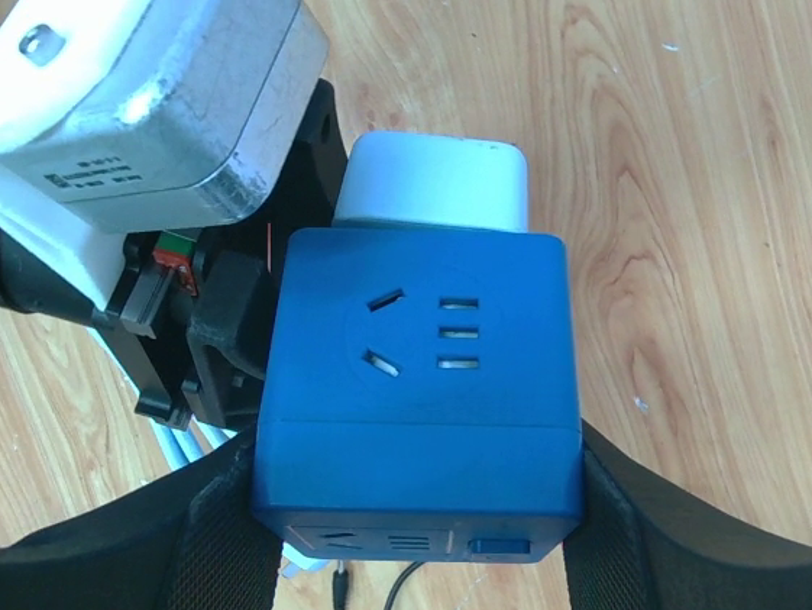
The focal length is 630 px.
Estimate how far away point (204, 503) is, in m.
0.091
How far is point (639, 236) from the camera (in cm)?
29.2
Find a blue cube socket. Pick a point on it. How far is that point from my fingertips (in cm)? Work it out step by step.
Where the fingertips would meet: pixel (427, 420), depth: about 14.9 cm
Blue cube socket: pixel (417, 468), depth: about 10.9 cm
Ahead = object depth - fingertip depth = 10.9 - 14.9 = -4.0 cm
Right of the fingertips: about 0.0 cm
Down from the fingertips: about 0.3 cm
Distance = sqrt(ahead^2 + right^2 + down^2) = sqrt((-4.0)^2 + 0.0^2 + 0.3^2) = 4.0 cm
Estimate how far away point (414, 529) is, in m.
0.116
